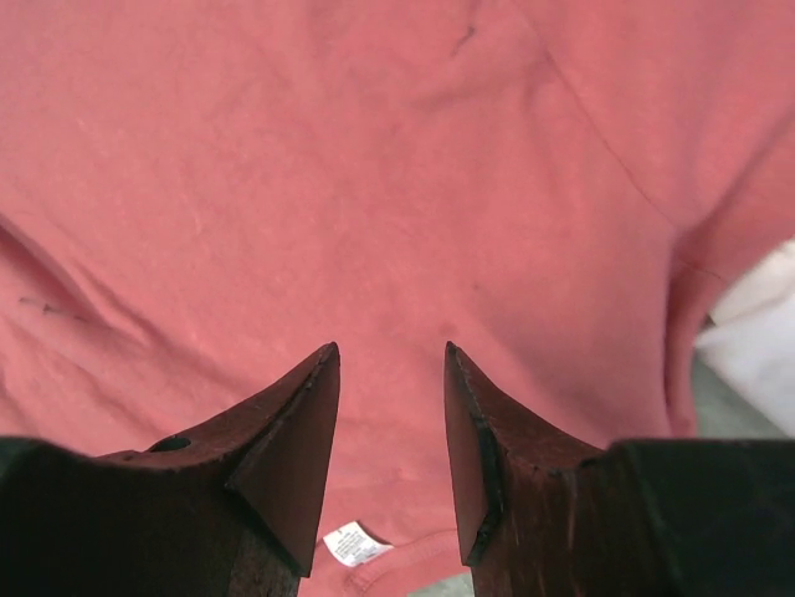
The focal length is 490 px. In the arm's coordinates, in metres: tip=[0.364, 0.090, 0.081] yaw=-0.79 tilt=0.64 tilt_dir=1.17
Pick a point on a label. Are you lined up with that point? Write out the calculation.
Label: at (349, 544)
Where the gripper would land if lowered straight down: (440, 294)
Offset right in the picture ≈ -0.050 m
Offset up in the picture ≈ -0.149 m
Picture right, in the arm's axes = (cos(yaw), sin(yaw)) = (cos(-0.79), sin(-0.79)) = (0.704, -0.710)
Picture up, in the arm's axes = (-sin(yaw), cos(yaw)) = (0.710, 0.704)
Move = offset right * picture right + offset up * picture up = -0.050 * (0.704, -0.710) + (-0.149) * (0.710, 0.704) = (-0.141, -0.069) m
New position = tip + move = (0.364, 0.090) + (-0.141, -0.069) = (0.223, 0.021) m
Length of the move = sqrt((-0.141)^2 + (-0.069)^2) = 0.157 m
Lined up (within 0.02 m)? 0.157 >= 0.02, so no
